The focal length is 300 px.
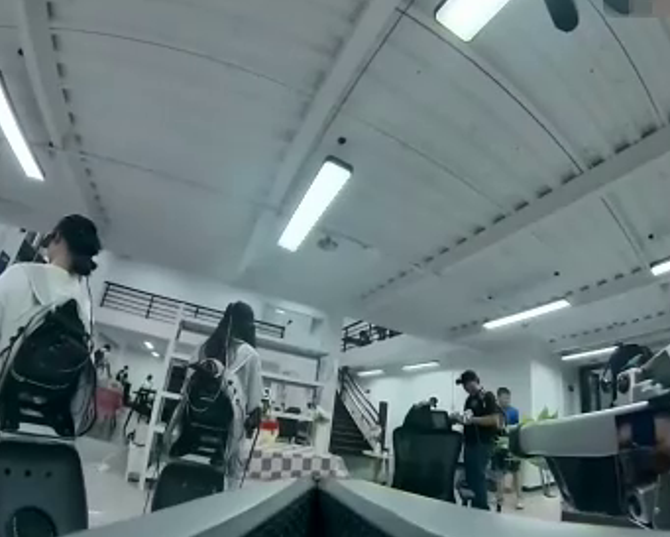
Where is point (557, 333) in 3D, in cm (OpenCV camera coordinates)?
(426.8, 109.1, 487.1)

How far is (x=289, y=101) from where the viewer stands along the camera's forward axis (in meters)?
1.929

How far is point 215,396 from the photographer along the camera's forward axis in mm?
1107

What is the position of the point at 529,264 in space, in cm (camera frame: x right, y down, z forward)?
(229.6, -11.1, 321.3)

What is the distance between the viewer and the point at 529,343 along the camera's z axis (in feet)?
15.990

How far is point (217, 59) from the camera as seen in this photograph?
166.6 centimetres

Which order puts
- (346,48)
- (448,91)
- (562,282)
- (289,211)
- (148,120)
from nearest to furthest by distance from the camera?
(346,48), (448,91), (148,120), (289,211), (562,282)

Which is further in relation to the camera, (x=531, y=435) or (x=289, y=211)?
(x=289, y=211)

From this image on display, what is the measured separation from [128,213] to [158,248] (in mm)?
764

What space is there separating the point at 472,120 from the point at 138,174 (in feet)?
9.452

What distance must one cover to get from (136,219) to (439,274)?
144.21 inches

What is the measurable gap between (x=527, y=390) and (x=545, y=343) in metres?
1.125

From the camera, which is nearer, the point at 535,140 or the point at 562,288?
the point at 535,140

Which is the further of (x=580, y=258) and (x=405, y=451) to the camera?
(x=580, y=258)

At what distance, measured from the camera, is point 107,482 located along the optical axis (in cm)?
195.5

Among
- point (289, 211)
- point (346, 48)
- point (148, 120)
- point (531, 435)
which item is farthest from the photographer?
point (289, 211)

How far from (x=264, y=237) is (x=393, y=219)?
4.592 feet

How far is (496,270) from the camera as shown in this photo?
342.3 centimetres

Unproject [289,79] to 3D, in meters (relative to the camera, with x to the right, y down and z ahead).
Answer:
(-0.276, -1.219, 1.793)

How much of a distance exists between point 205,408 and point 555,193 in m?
2.915

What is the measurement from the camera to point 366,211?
113.67 inches

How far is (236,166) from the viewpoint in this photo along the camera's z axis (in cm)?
248.9

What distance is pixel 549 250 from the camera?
9.576 feet
